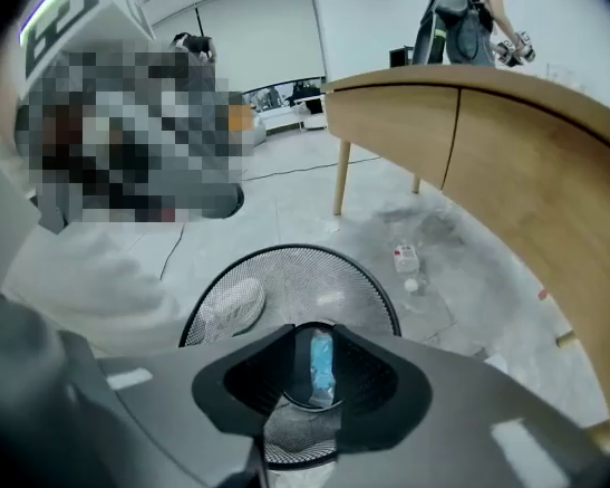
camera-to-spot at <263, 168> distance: 1294 millimetres.
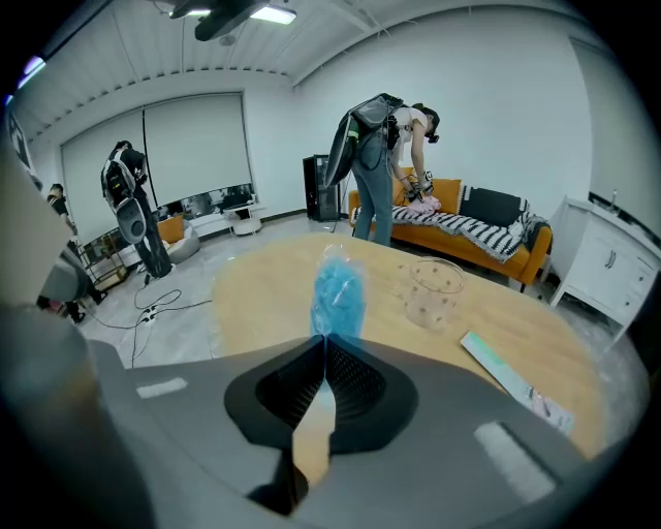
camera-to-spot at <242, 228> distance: 2277 millimetres.
